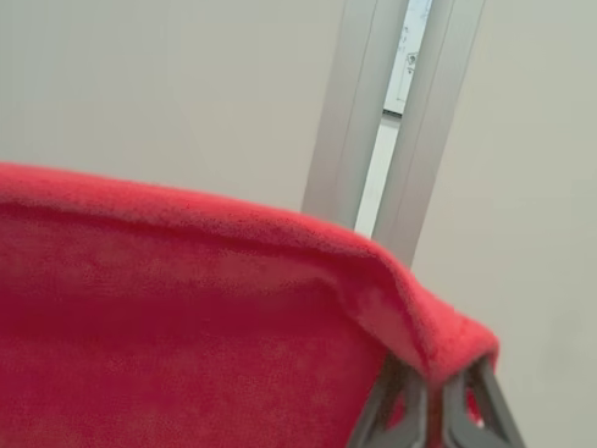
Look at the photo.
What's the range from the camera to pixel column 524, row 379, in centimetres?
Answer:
38.7 cm
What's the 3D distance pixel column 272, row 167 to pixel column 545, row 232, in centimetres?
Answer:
18.4 cm
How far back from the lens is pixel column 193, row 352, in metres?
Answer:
0.144 m
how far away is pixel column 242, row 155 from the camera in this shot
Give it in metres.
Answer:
0.424 m
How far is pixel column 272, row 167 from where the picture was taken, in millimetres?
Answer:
418 mm
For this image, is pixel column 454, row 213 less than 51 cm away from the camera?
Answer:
Yes
